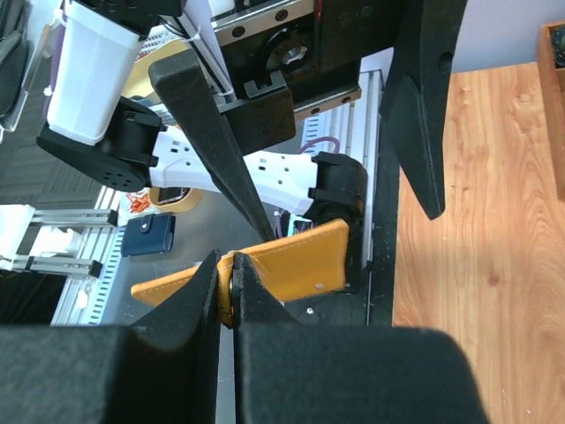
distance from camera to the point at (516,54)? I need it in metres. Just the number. 0.625
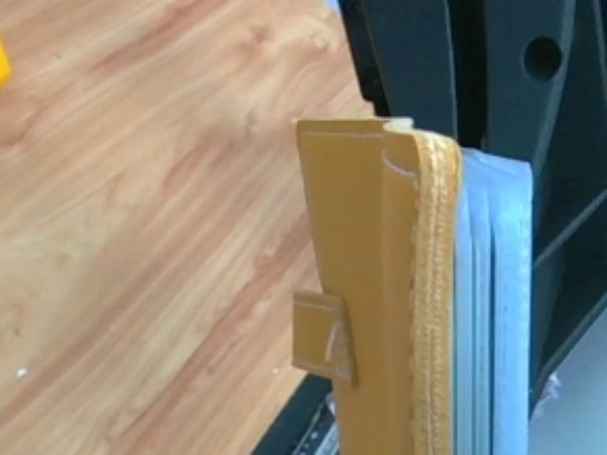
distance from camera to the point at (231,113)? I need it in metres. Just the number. 0.712
